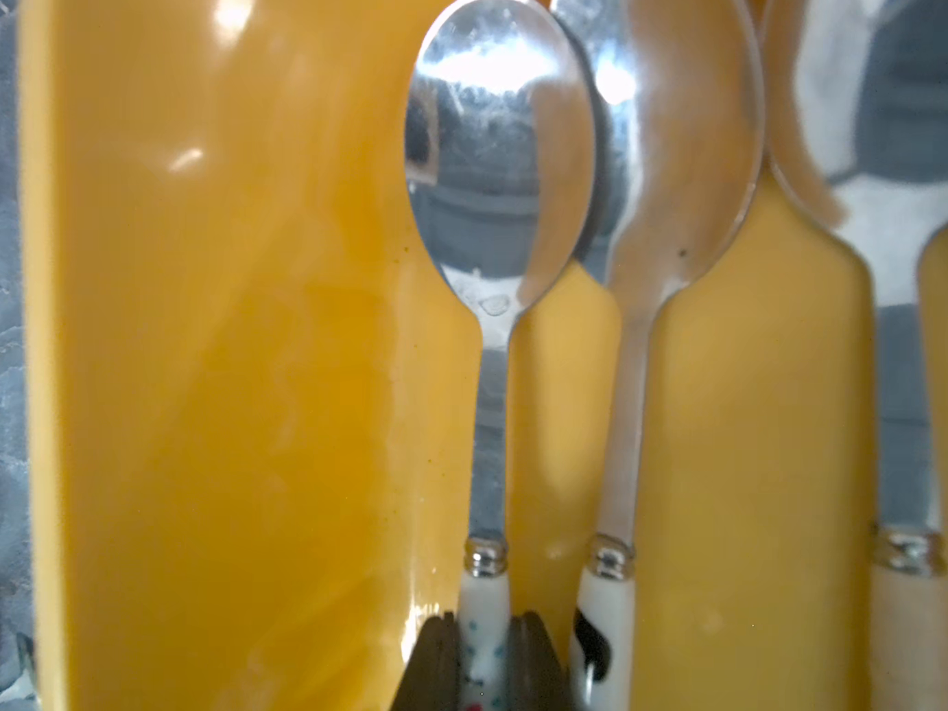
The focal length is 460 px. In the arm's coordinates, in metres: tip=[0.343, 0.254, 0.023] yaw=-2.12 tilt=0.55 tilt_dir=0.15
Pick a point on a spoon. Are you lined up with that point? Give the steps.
Spoon: at (912, 58)
Where the gripper would land: (483, 638)
Gap right in the picture ~ 0.062 m
Gap up in the picture ~ 0.091 m
Picture right, in the arm's axes = (cos(yaw), sin(yaw)) = (cos(-2.12), sin(-2.12)) = (-0.522, -0.853)
Picture up, in the arm's axes = (-sin(yaw), cos(yaw)) = (0.853, -0.522)
Move = gap right * picture right + gap up * picture up = 0.062 * (-0.522, -0.853) + 0.091 * (0.853, -0.522) = (0.045, -0.100) m
Goal = tip + move = (0.343, 0.254) + (0.045, -0.100) = (0.388, 0.154) m
Length of the move = sqrt(0.045**2 + (-0.100)**2) = 0.110 m
Lined up (within 0.02 m)? 0.110 >= 0.02, so no
